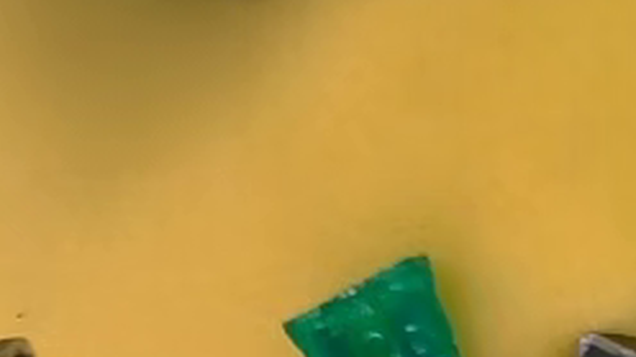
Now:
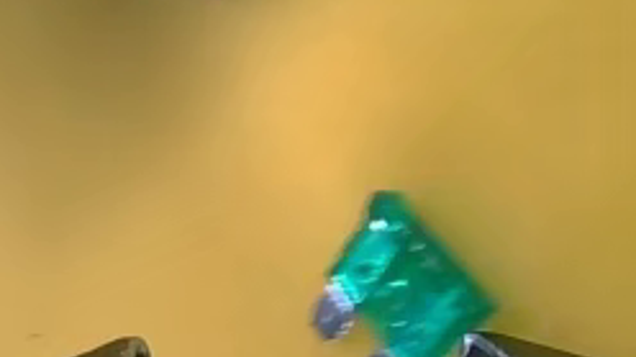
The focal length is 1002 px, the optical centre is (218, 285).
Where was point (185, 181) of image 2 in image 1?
[187, 186]
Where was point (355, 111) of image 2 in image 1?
[366, 146]
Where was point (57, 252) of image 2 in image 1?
[51, 236]
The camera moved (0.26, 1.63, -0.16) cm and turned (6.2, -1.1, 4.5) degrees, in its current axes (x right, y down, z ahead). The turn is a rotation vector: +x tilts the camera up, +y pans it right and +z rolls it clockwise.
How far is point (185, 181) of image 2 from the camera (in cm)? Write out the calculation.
Same point in image 1: (187, 186)
Lens distortion: small
With the camera's turn undone = (187, 186) rotated by (-6.2, 1.1, -4.5) degrees = (203, 297)
Shift in y = 297 - 181 = 116 px
Pixels from centre = 297 - 285 = 12 px
Depth = (focal length * move down - pixels from centre * move ahead) / shift = (1002 * 1.63 - 12 * (-0.16)) / 116 = (1633.26 - (-1.92)) / 116 = 1635.18 / 116 = 14.1 cm
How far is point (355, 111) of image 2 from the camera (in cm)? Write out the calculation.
Same point in image 1: (366, 146)
Lens distortion: small
With the camera's turn undone = (366, 146) rotated by (-6.2, 1.1, -4.5) degrees = (377, 243)
Shift in y = 243 - 111 = 132 px
Pixels from centre = 243 - 285 = -42 px
Depth = (focal length * move down - pixels from centre * move ahead) / shift = (1002 * 1.63 - (-42) * (-0.16)) / 132 = (1633.26 - 6.72) / 132 = 1626.54 / 132 = 12.3 cm
